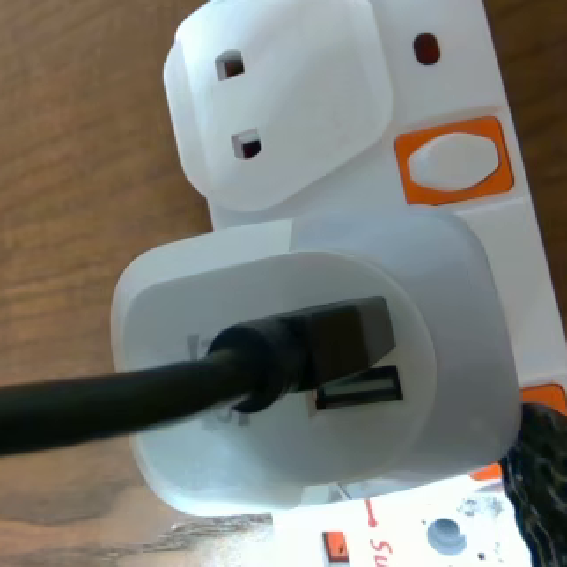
<question>From the wrist camera view, how far is the white adapter near (305, 453) from the fingertips?</question>
<answer>~18 millimetres</answer>
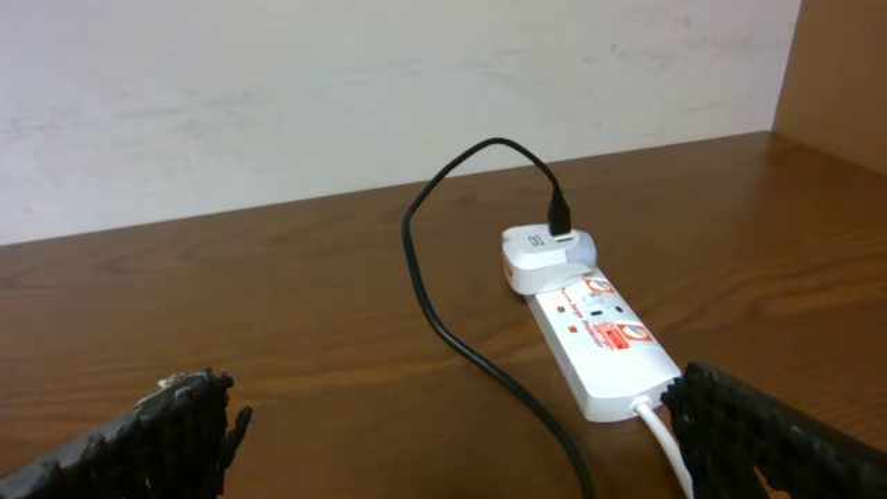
<question>From the wrist camera view, how far is the white adapter near (549, 261) from the fingertips?</question>
<answer>~258 millimetres</answer>
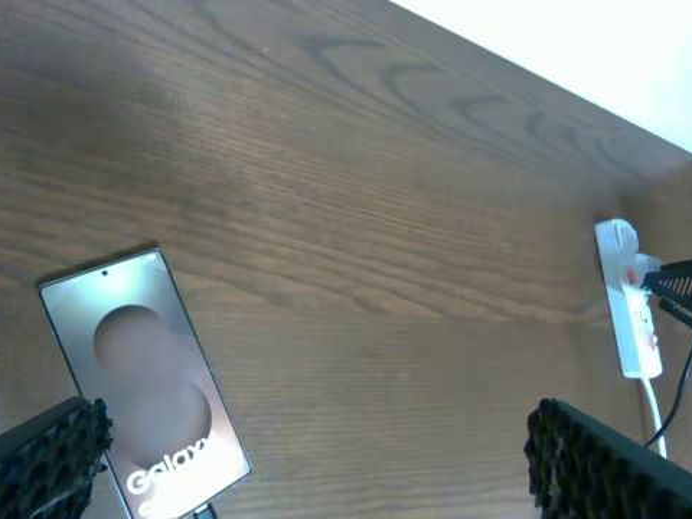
<question>From the wrist camera view, how far is the phone from the fingertips?</question>
<answer>~229 millimetres</answer>
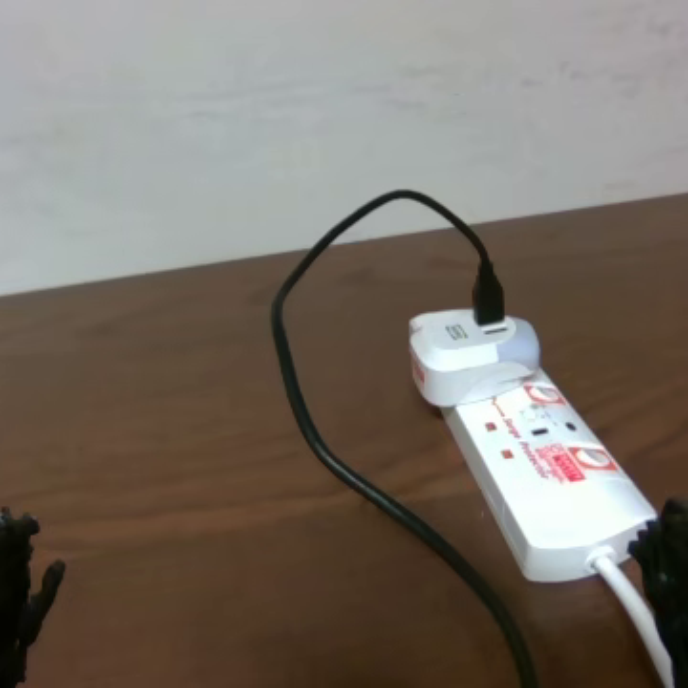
<question>From the wrist camera view, how far is the white adapter near (474, 360) from the fingertips?</question>
<answer>~258 millimetres</answer>
